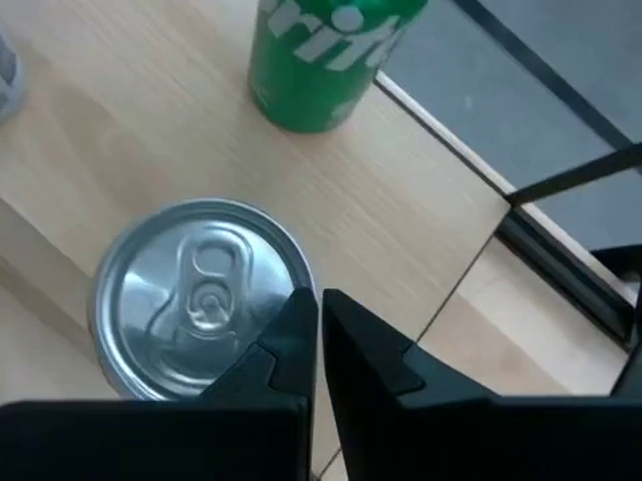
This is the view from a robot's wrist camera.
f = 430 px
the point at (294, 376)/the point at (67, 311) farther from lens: point at (67, 311)
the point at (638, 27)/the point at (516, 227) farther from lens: point at (638, 27)
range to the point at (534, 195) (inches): 10.3
